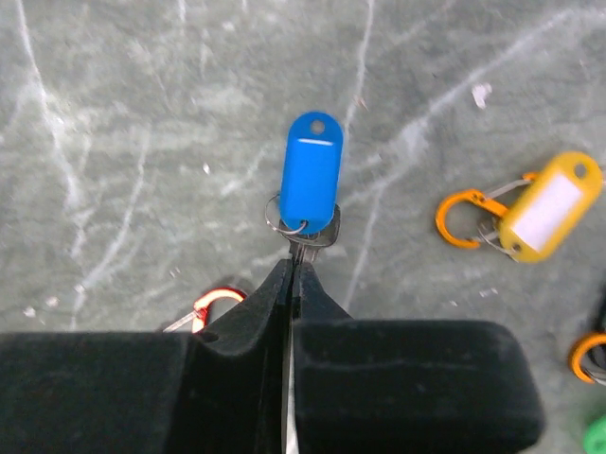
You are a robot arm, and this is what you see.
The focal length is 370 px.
Please provide the camera-relative position of the yellow tag as an (x, y, z) triple in millimetres, using the convention x right, y up, z forward.

[87, 1, 141]

Give the 3D coordinates of the blue-tagged key relative to the camera origin, in millimetres, with the axis convention x right, y up, z forward.

[2, 30, 142]

